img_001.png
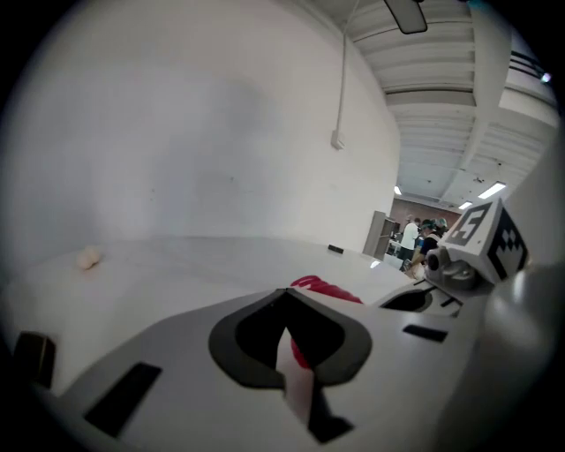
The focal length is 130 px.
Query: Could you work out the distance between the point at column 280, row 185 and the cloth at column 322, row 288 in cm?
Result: 47 centimetres
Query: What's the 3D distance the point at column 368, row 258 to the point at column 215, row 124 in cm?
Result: 83 centimetres
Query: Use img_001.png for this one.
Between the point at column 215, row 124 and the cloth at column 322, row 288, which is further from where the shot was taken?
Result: The point at column 215, row 124
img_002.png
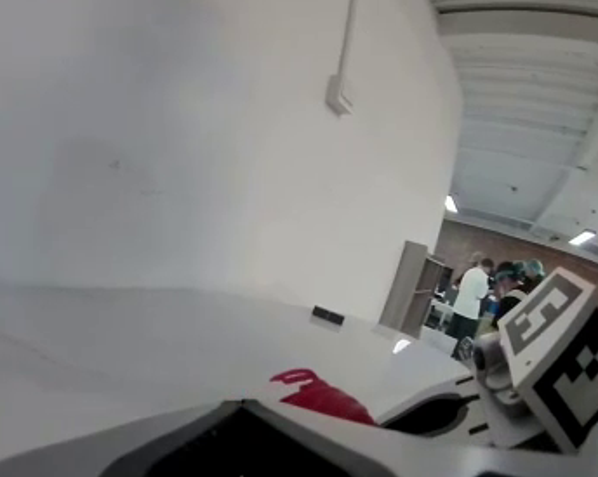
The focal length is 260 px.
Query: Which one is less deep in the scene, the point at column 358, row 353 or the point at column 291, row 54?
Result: The point at column 358, row 353
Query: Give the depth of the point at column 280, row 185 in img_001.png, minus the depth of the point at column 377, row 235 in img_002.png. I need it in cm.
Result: -62 centimetres
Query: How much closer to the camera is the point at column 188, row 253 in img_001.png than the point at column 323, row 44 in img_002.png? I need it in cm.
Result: 35 centimetres
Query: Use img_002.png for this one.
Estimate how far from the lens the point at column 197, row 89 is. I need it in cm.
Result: 42 centimetres
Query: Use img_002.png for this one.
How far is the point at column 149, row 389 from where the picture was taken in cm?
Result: 19 centimetres
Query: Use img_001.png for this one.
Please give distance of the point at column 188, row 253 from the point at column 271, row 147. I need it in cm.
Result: 45 centimetres
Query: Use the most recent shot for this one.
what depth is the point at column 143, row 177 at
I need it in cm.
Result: 38 centimetres
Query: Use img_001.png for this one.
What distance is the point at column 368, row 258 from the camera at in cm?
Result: 58 centimetres
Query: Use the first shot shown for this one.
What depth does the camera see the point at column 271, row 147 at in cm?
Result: 46 centimetres
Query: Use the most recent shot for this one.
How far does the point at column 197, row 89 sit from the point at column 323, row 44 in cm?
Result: 42 centimetres
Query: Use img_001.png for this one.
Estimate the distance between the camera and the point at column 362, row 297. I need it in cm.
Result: 28 centimetres
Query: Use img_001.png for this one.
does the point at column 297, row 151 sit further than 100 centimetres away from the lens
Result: No
